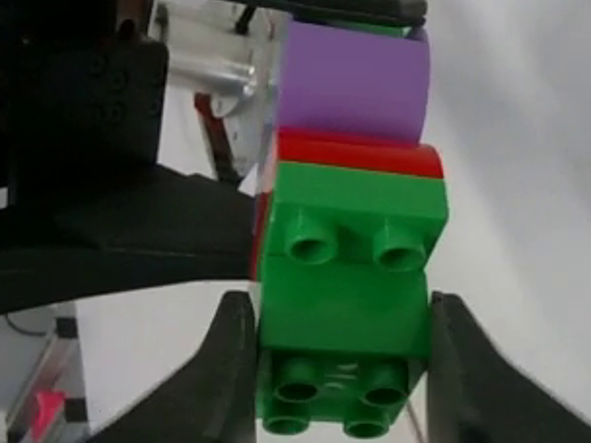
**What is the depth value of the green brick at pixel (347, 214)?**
5.3 in.

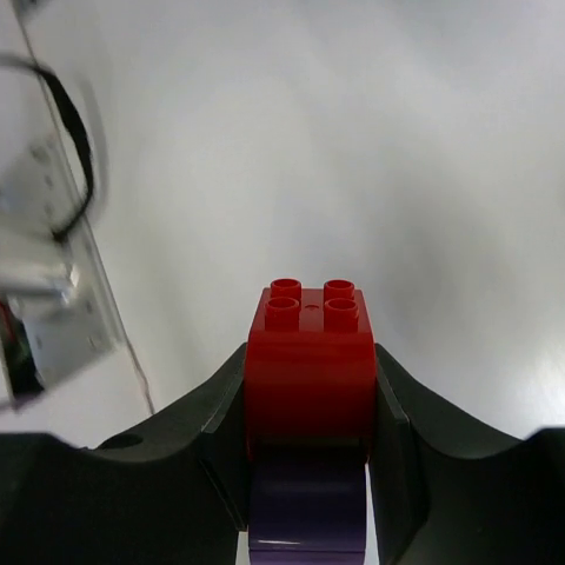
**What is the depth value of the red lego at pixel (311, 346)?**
4.4 in.

